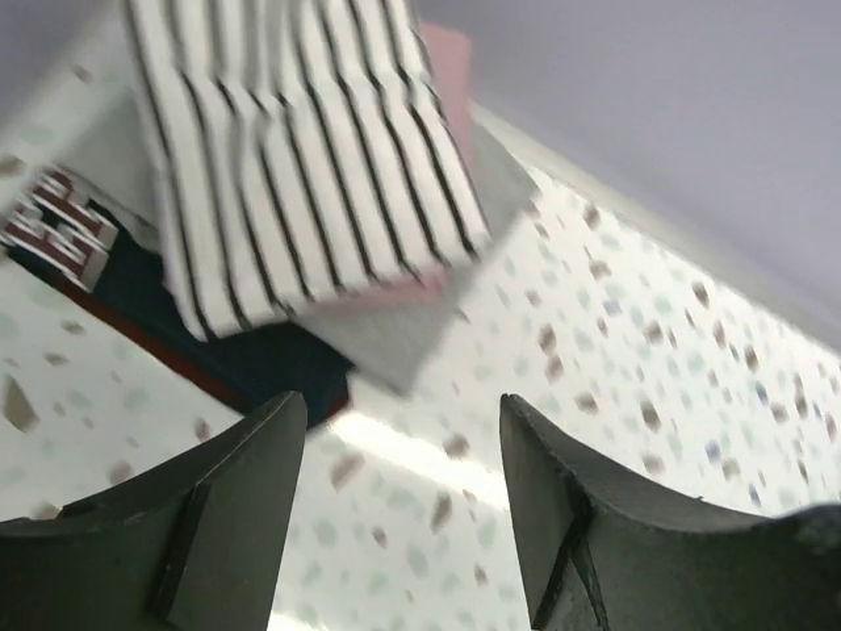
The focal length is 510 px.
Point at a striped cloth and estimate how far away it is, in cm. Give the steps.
Pixel: (313, 184)
Edges: (157, 173), (436, 96)
Size in pixels = √((436 - 157)² + (173 - 96)²) = 289 px
Physical size ≈ 16.4 cm
Distance from the camera = focal length · physical size / size in pixels = 510 · 16.4 / 289 = 28.9 cm
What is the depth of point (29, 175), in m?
0.311
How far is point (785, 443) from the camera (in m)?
0.465
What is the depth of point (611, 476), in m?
0.087
